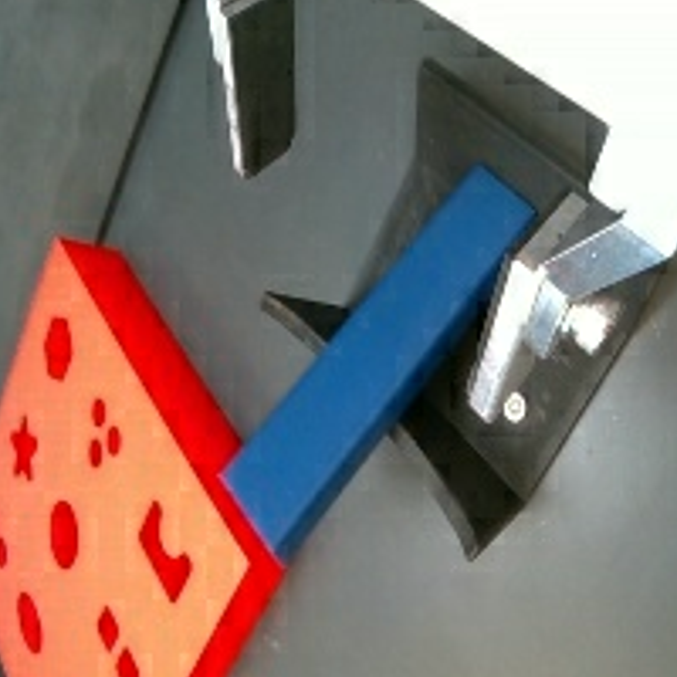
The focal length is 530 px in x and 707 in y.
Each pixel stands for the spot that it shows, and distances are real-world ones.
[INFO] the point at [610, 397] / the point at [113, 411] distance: 10.9 inches.
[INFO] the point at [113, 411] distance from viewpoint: 12.9 inches.
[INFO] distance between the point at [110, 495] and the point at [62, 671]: 4.3 inches.
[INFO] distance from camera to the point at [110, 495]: 12.9 inches.
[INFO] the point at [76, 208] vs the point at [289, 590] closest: The point at [289, 590].
